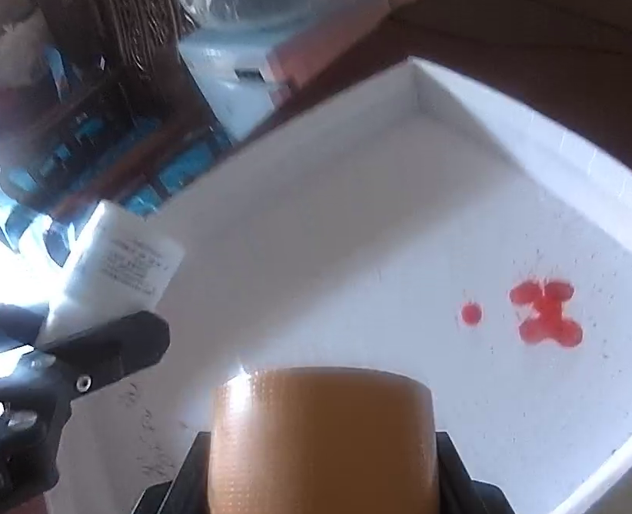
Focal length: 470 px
Prompt: which of the spot at pixel [584, 314] and the spot at pixel [631, 32] does the camera see from farther away
Response: the spot at pixel [631, 32]

Prompt: Measure how much further back the spot at pixel [200, 45] is relative to the spot at pixel [249, 244].
Response: 38.4 cm

Prompt: Straight-line distance, the spot at pixel [387, 18] to the spot at pixel [286, 252]?
Response: 30.9 cm

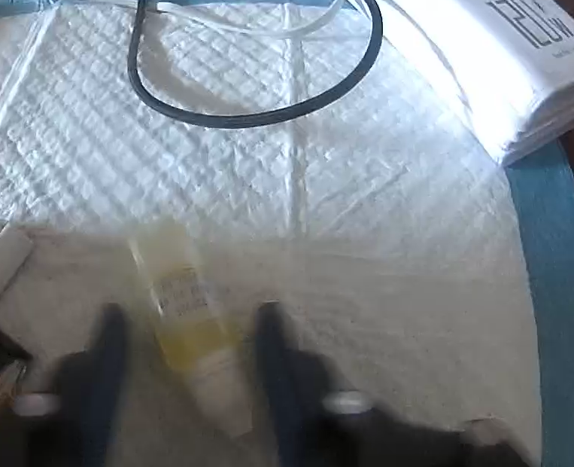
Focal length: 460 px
Prompt: which of the spot at pixel [323, 124] and the spot at pixel [194, 376] does the camera see from farther away
Response: the spot at pixel [323, 124]

Prompt: Straight-line distance, the spot at pixel [293, 202] to the spot at pixel [146, 25]?
Response: 11.2 cm

